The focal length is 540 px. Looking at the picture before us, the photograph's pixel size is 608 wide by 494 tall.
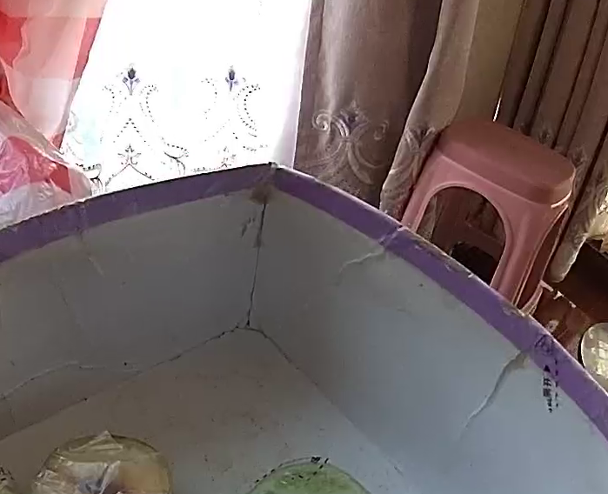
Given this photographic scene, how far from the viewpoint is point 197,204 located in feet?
0.857

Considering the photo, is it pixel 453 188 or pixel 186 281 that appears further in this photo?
pixel 453 188

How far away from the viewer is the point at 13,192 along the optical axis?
22.9 cm

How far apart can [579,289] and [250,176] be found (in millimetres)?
1447

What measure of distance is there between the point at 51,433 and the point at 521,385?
23.5cm

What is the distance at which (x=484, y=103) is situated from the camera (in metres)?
1.255

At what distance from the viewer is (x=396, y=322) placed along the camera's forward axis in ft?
0.834

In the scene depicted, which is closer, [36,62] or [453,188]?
[36,62]

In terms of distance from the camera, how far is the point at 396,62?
969 mm

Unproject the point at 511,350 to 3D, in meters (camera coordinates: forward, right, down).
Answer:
(0.212, 0.088, 0.040)

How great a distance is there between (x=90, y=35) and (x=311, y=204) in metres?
0.258

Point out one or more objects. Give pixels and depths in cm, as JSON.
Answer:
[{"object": "box", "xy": [430, 256], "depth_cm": 23.5}]

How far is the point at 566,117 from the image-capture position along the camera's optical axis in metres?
1.240

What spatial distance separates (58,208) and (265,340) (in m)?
0.157

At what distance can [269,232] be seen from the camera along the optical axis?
29.4 cm

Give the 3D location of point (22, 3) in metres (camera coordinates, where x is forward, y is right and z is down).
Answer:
(0.338, -0.201, -0.198)

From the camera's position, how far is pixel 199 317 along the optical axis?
0.306m

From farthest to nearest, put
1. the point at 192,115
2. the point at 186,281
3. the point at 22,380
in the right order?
the point at 192,115, the point at 186,281, the point at 22,380
